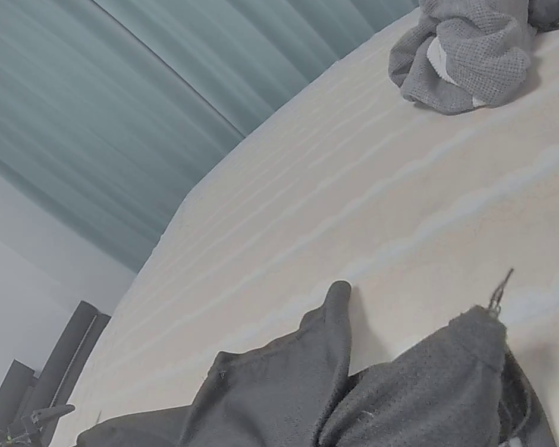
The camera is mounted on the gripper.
**Compute the depth of pixel (148, 185) in camera coordinates. Answer in m. Tell me briefly.**
Maybe 1.88 m.

**What's the range from the camera to pixel (327, 128) (m)? Tell me briefly.**
That's 0.50 m.

**At what distance from the camera does pixel (500, 233) appear (m)? Tell me briefly.**
About 0.14 m from the camera.

**How far from the camera would you say pixel (254, 270) is (m)? Tell me briefly.**
I'd say 0.33 m.

**Ranking pixel (93, 79) and pixel (83, 195) by distance from the camera, which comes out farther? Tell me briefly.**
That would be pixel (83, 195).

